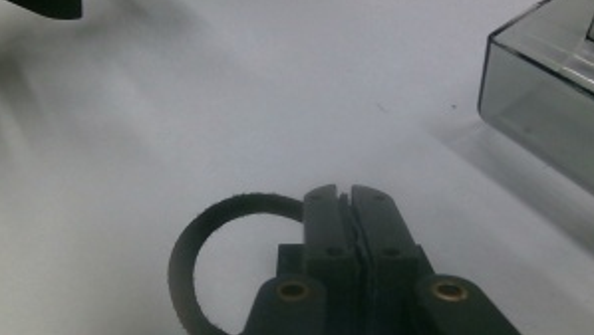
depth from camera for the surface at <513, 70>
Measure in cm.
13 centimeters.
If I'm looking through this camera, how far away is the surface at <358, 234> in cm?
9 centimeters.
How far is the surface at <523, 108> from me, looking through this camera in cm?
14 centimeters.
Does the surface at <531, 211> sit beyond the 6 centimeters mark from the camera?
Yes.
